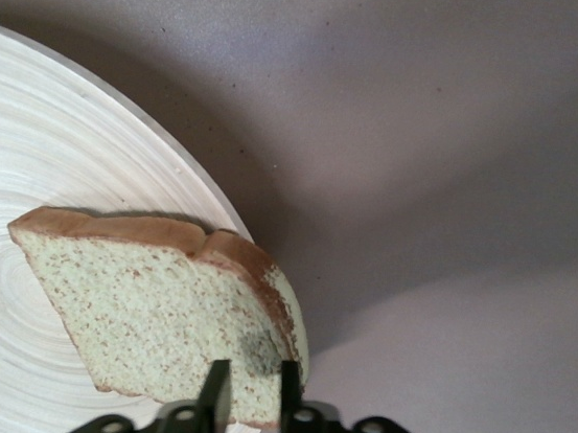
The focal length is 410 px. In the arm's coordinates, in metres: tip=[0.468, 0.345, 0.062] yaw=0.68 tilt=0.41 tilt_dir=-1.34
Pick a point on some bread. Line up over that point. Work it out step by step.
Bread: pixel (161, 310)
Going straight down, the gripper lands at: (261, 370)
Offset right in the picture ≈ -0.046 m
Offset up in the picture ≈ 0.019 m
Picture right, in the arm's axes = (cos(yaw), sin(yaw)) = (cos(0.68), sin(0.68)) = (0.778, 0.629)
Picture up, in the arm's axes = (-sin(yaw), cos(yaw)) = (-0.629, 0.778)
Move = offset right × picture right + offset up × picture up = -0.046 × (0.778, 0.629) + 0.019 × (-0.629, 0.778) = (-0.048, -0.014) m
Target = tip + move = (0.468, 0.345) + (-0.048, -0.014) = (0.420, 0.331) m
Length of the move = √((-0.048)² + (-0.014)²) = 0.050 m
Already lined up (within 0.02 m)? 0.050 ≥ 0.02, so no
